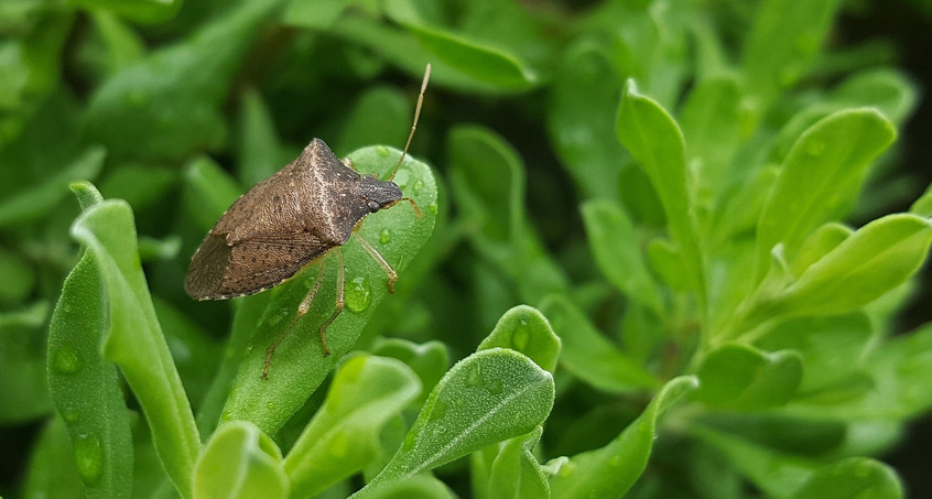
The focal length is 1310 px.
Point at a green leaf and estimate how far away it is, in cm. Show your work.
Position in the image: (359, 300)
Endpoints: (247, 419), (425, 165)
Apparent size = √((425 - 247)² + (419 - 165)²) = 310 px
Physical size ≈ 1.6 cm
Depth = focal length · physical size / apparent size = 1310 · 1.6 / 310 = 6.8 cm
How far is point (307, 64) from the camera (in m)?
0.094
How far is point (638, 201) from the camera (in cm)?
8.3
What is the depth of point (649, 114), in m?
0.066
